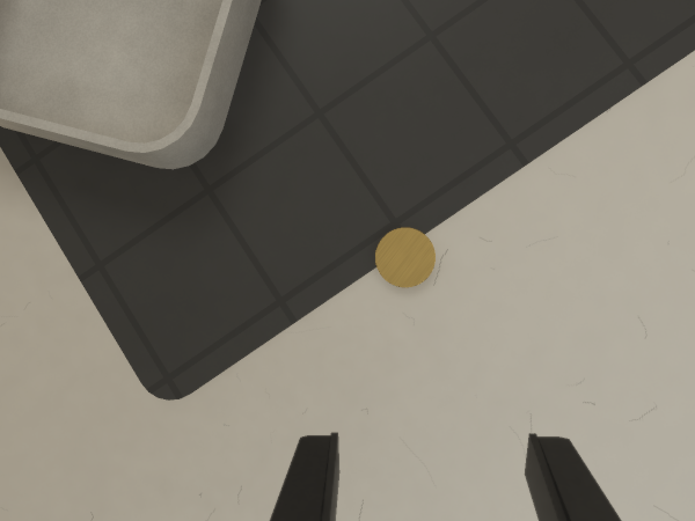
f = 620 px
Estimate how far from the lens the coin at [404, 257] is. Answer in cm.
21.2 cm
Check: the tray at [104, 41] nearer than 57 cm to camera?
Yes
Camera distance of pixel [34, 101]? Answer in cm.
23.4 cm
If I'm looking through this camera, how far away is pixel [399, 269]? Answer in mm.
211 mm
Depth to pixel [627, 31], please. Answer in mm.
211 mm
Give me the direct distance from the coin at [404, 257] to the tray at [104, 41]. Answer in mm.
137 mm
